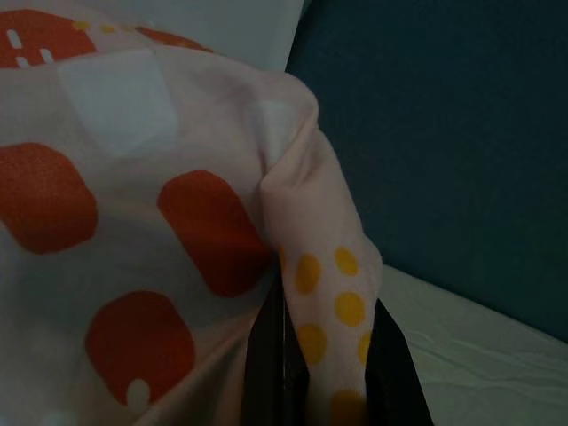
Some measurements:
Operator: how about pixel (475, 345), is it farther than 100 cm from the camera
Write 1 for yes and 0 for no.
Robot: 0
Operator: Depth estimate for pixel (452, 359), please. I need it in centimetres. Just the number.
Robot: 54
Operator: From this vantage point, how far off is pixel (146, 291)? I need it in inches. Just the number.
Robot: 4
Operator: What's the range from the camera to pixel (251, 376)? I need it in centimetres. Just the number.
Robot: 7
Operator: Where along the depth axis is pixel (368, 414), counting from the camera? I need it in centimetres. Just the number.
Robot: 6
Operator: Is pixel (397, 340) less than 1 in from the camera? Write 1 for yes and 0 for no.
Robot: 0
